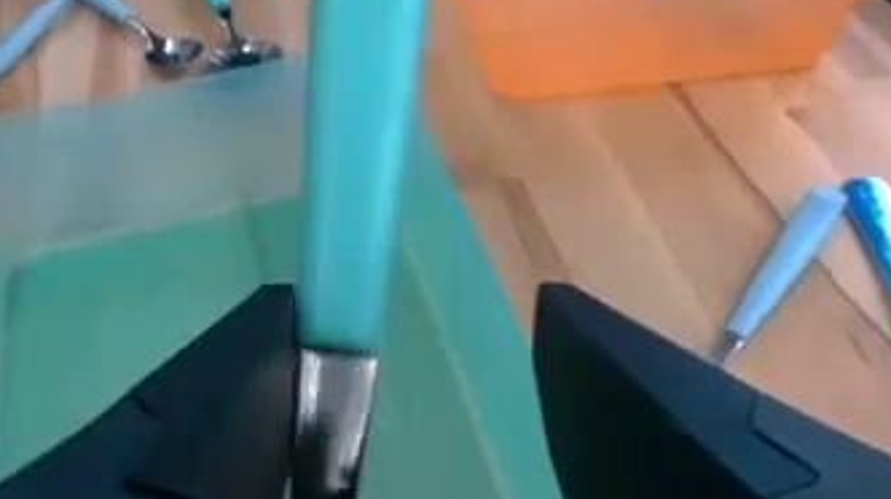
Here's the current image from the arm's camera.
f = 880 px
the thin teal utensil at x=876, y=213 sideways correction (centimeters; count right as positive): 19.9
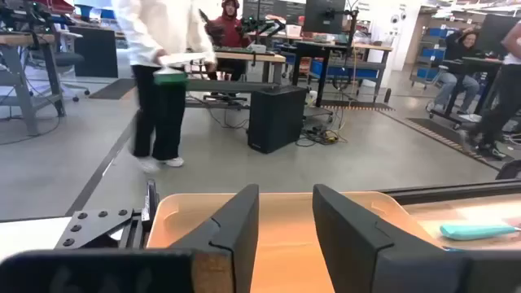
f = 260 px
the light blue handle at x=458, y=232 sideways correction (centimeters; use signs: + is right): 24.3
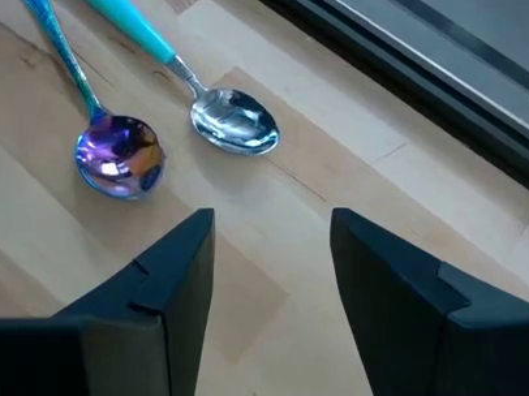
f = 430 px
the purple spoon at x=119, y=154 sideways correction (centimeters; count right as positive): -7.2
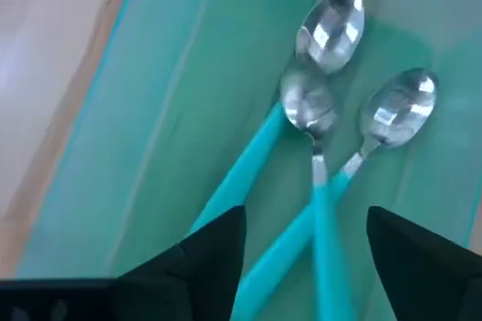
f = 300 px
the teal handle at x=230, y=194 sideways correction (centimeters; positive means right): -4.2
